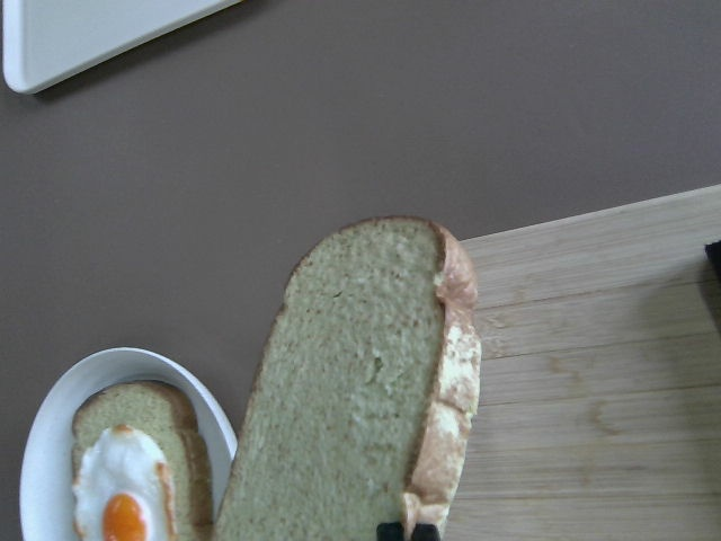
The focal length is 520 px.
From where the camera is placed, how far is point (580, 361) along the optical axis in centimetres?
22.9

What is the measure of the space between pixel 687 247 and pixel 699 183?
38mm

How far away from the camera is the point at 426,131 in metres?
0.297

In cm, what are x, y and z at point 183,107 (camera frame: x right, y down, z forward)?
(-12.6, -11.4, 36.8)

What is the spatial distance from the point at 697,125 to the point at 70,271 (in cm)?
41.4

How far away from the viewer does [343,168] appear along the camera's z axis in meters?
0.315

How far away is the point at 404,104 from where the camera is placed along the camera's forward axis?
0.996 feet

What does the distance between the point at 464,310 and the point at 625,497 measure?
0.127 metres

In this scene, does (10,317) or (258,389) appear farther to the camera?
(10,317)

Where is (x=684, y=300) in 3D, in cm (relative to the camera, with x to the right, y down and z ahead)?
(13.7, 1.3, 22.2)

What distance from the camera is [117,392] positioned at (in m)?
0.343

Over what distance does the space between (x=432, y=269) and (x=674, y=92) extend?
17.7cm

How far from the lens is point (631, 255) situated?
0.762ft

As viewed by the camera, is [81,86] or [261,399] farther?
[81,86]

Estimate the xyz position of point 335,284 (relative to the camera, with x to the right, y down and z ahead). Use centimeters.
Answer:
(-1.0, 0.6, 19.0)

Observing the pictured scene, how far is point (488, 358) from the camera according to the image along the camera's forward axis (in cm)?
24.0

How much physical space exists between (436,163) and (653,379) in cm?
15.2

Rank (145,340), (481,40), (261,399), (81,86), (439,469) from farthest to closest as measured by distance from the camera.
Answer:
(81,86) → (145,340) → (481,40) → (261,399) → (439,469)

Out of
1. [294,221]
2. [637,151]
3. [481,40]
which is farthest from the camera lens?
[294,221]

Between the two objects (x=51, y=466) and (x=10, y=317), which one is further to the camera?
(x=10, y=317)

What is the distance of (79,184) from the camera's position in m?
0.401

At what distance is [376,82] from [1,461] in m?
0.399

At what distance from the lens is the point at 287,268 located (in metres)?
0.323
